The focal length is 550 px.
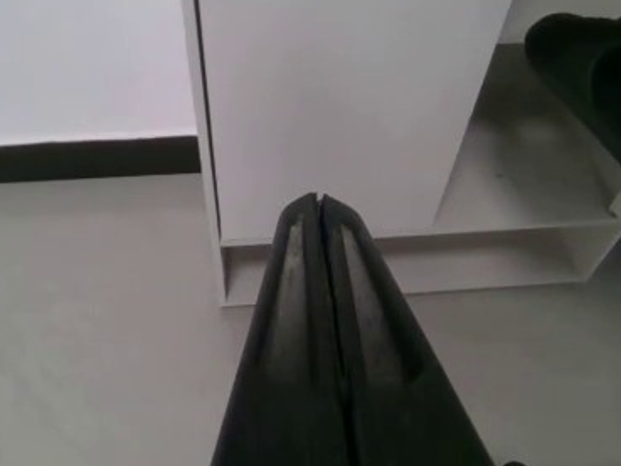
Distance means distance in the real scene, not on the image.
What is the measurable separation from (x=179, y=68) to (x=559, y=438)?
589mm

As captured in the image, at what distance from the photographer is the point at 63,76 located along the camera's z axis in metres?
0.62

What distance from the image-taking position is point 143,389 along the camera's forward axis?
1.899ft

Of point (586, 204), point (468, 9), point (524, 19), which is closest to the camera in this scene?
point (468, 9)

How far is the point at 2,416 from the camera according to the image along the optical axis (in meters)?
0.55

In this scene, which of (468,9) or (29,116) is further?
(29,116)

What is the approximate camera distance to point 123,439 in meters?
0.55

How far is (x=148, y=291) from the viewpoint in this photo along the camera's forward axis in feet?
2.11

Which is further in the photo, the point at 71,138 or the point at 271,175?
the point at 71,138

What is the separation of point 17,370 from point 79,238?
0.18 metres

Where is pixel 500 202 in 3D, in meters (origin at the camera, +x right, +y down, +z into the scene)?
(0.205, -0.033, 0.615)

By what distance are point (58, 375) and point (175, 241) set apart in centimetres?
20.9

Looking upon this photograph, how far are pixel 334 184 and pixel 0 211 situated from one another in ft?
1.51

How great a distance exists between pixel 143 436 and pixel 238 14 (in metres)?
0.42

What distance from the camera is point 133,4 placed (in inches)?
22.71

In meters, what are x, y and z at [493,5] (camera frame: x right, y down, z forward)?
(0.128, -0.160, 0.395)

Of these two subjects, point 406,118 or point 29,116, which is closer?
point 406,118

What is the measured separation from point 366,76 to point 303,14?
7.3 centimetres

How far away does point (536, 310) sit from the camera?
689 millimetres

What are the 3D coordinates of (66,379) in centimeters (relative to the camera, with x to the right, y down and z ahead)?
(-26.7, 15.9, 57.6)

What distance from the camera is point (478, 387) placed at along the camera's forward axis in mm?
620

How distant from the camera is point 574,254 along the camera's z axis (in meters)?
0.71

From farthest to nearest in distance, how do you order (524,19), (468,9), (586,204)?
(586,204) > (524,19) > (468,9)
